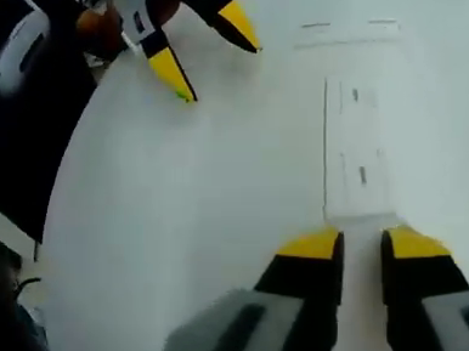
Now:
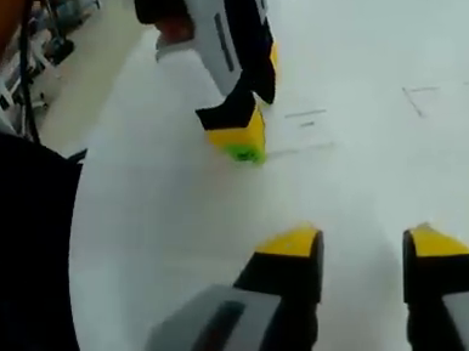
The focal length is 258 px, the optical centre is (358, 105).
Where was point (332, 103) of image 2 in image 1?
hidden
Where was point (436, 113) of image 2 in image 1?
[314, 44]
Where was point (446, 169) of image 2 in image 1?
[283, 88]
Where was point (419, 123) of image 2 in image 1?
[291, 50]
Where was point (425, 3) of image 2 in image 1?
out of view
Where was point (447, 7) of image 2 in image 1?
out of view
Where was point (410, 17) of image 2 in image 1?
out of view
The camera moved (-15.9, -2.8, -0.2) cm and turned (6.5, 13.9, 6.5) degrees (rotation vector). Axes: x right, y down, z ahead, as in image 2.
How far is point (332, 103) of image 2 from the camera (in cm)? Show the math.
Match in image 1: hidden, so can't triangulate
Depth ~ 20.2 cm
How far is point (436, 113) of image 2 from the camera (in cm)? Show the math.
Match in image 1: (314, 44)
Lens distortion: small
Corrected for the turn = (314, 44) rotated by (-6.5, -13.9, -6.5) degrees = (242, 80)
Parallax in x = 242 - 436 = -194 px
Pixels from centre = 242 - 358 = -116 px
Depth = (focal length * move right - pixels from centre * move ahead) / parallax = (258 * (-15.9) - (-116) * (-0.2)) / (-194) = (-4102.2 - 23.2) / (-194) = -4125.4 / (-194) = 21.3 cm
